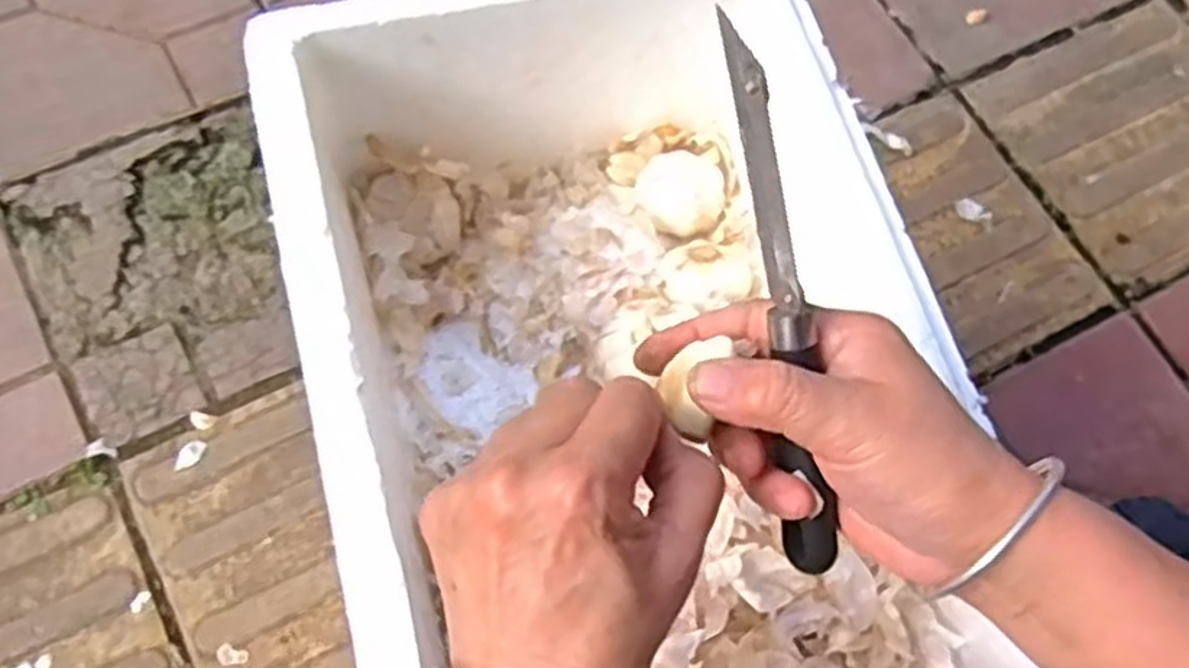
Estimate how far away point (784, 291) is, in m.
0.30
